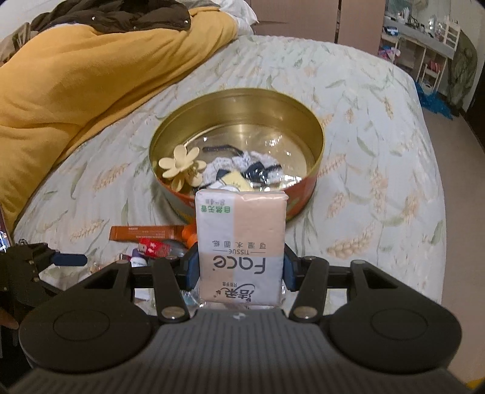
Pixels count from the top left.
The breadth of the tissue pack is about 5 cm.
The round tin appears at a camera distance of 32 cm.
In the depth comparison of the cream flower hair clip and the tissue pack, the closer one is the tissue pack.
